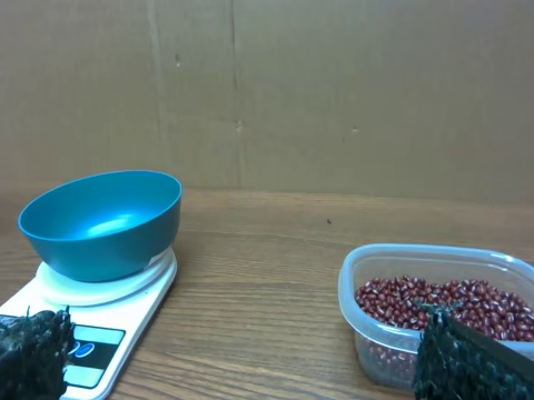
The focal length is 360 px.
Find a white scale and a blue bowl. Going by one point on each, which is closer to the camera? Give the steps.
White scale: pixel (112, 306), depth ≈ 35.0 cm
Blue bowl: pixel (100, 223), depth ≈ 45.2 cm
Comparison: 35.0 < 45.2
Answer: white scale
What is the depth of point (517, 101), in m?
0.501
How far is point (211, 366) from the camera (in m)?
0.310
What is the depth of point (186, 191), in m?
0.661
